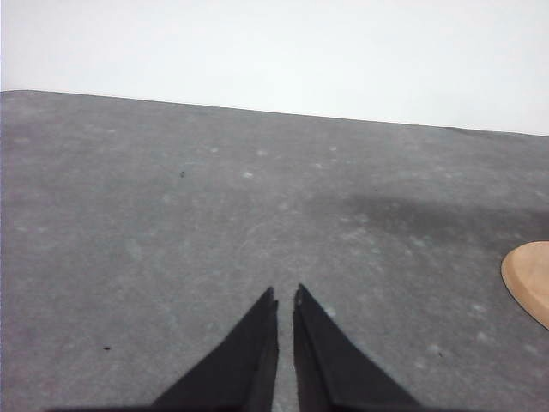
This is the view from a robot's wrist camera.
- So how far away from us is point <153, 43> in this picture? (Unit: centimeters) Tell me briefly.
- Relative to the camera, point <153, 43> sits at a depth of 65.0 centimeters.
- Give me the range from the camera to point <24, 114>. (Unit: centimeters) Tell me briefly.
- The range from the camera to point <24, 114> is 58.1 centimeters.
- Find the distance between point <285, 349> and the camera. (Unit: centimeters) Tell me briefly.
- In camera coordinates, point <285, 349> has a depth of 26.2 centimeters.
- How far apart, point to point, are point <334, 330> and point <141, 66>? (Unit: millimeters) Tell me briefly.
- The segment joining point <334, 330> and point <141, 66> has a length of 681 millimeters.
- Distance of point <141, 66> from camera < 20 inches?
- no
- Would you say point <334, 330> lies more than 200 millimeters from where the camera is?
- no
